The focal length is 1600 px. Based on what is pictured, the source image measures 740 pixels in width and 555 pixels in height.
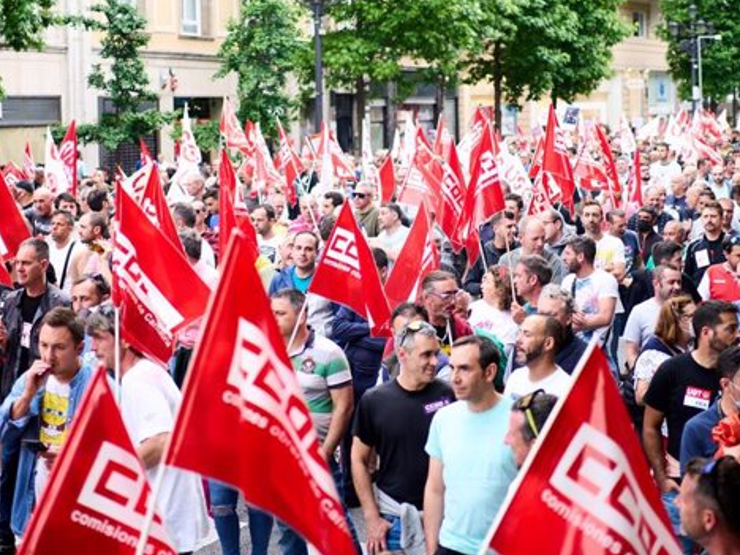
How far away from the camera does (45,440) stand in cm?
780

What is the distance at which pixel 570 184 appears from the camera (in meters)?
19.0

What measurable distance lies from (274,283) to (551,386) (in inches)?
176

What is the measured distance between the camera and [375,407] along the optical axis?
7.39 m

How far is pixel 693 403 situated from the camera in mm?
7671

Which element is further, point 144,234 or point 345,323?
point 345,323

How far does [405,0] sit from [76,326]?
28.8m

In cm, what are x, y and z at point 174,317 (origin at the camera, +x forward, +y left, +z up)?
(849, 104, -21)

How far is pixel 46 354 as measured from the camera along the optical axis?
766 centimetres

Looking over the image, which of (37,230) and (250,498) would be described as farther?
(37,230)

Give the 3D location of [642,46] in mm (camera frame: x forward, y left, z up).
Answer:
(72355, -12280, 10393)

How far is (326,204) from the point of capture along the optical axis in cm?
1695

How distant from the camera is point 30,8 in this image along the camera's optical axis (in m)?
24.5

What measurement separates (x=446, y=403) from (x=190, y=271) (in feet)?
6.46

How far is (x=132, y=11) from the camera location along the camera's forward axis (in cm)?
3193

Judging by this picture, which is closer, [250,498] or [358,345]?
[250,498]

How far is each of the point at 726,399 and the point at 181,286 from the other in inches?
122

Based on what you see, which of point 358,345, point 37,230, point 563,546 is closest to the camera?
point 563,546

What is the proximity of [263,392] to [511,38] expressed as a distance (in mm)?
42644

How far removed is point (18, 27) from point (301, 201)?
25.0 ft

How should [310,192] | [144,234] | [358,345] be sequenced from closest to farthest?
[144,234] → [358,345] → [310,192]

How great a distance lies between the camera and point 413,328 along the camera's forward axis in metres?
7.46

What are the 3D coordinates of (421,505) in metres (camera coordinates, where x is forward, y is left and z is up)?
(7.38, -0.24, -1.05)
